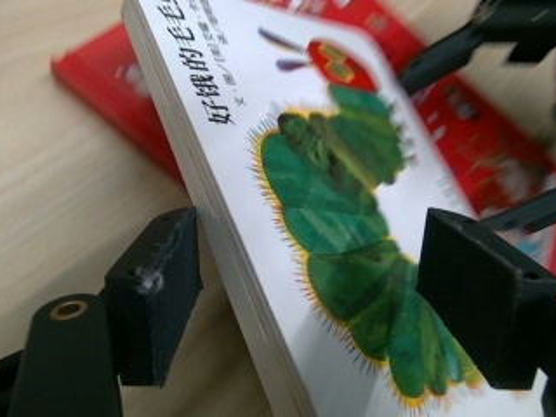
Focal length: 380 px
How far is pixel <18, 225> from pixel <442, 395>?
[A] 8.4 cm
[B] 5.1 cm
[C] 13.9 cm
C
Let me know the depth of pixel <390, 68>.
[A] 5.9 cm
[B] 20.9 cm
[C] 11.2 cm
B
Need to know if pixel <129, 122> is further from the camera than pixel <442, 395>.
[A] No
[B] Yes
B
